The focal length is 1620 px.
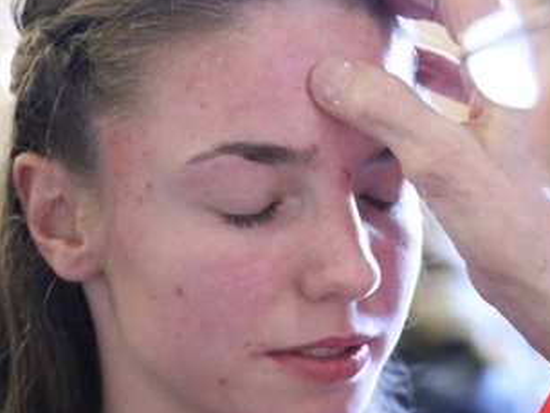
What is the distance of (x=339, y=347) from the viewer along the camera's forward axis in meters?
1.44

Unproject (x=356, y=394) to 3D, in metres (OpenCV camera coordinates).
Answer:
(0.07, 0.17, 1.43)

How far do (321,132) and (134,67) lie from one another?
19 centimetres

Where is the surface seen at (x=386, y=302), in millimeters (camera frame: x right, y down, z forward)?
(102, 87, 1475)

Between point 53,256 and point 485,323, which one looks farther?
point 485,323

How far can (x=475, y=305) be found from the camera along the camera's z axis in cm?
314

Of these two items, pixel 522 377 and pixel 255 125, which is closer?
pixel 255 125

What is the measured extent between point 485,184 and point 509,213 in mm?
32

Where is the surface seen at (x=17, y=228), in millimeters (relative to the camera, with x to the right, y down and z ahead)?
(-264, 22, 1658)

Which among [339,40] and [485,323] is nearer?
[339,40]

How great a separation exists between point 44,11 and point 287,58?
0.99 feet

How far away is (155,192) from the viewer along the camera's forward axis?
1449 millimetres

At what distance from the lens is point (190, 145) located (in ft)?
4.70

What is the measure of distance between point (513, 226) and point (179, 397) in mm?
358

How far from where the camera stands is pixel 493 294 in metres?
1.39

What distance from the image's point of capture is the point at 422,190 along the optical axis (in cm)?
137

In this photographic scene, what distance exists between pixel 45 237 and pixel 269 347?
277mm

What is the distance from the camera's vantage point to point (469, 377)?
2.72m

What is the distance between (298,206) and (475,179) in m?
0.17

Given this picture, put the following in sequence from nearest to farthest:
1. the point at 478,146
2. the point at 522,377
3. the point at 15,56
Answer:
the point at 478,146, the point at 15,56, the point at 522,377

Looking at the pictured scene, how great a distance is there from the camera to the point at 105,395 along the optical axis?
161 cm

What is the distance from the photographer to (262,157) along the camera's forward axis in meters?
1.42

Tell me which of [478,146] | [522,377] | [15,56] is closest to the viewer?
[478,146]
